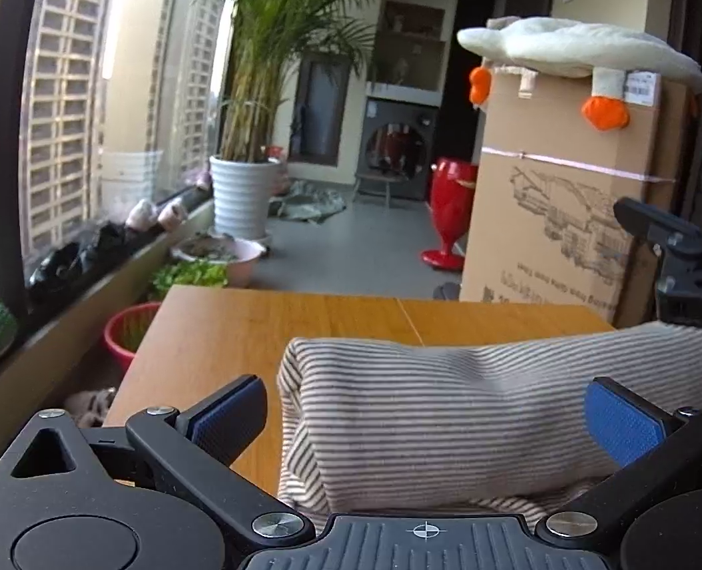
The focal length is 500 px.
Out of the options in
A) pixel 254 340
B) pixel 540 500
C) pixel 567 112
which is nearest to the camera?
pixel 540 500

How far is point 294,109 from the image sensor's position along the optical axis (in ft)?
13.15

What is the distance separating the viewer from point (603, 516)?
0.06 m

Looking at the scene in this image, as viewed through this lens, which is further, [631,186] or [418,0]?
[418,0]

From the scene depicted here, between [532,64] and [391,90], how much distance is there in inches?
135.74

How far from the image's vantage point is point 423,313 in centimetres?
55.1

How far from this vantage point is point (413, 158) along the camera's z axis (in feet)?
13.25

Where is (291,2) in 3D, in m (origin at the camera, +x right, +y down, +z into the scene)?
(-0.298, -1.221, 1.923)

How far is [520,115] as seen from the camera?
96.9 cm

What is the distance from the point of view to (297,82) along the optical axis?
3.97 metres

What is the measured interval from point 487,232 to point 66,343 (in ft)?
3.48

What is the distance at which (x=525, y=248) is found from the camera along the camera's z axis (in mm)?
984

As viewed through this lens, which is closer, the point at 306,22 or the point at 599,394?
the point at 599,394

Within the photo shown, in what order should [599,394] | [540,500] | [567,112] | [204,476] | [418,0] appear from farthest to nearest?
[418,0]
[567,112]
[540,500]
[599,394]
[204,476]

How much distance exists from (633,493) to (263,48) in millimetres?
2260

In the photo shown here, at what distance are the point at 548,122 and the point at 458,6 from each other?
139.12 inches

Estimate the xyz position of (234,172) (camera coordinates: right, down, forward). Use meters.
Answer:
(-0.497, -0.466, 2.029)

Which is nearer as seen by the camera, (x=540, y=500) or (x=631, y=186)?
(x=540, y=500)

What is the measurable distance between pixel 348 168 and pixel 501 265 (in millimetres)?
3233

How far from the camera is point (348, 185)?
4156mm

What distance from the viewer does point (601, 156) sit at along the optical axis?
0.78m

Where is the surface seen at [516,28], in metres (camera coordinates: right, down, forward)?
(0.333, -0.539, 0.903)

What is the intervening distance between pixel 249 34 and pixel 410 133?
7.387ft
